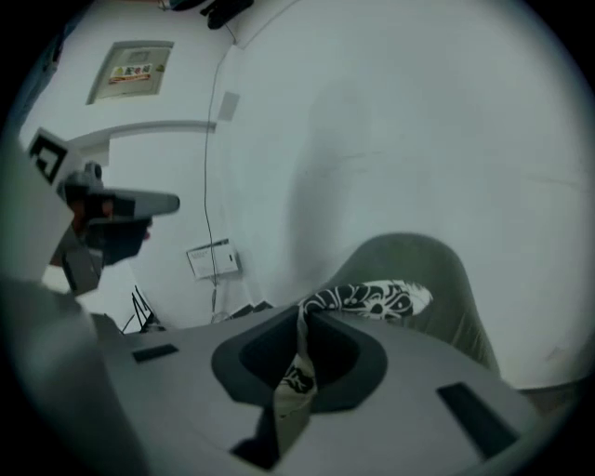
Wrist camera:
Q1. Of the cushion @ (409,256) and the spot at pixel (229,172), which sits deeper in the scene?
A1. the spot at pixel (229,172)

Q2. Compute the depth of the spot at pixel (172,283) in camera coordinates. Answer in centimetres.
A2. 68.8 centimetres

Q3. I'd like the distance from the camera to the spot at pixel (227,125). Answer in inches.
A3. 29.5 inches

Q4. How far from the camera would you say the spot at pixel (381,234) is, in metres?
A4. 0.387 metres

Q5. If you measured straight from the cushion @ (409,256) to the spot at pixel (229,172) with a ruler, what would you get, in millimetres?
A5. 1050 millimetres

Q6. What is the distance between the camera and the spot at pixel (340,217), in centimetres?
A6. 46.4 centimetres

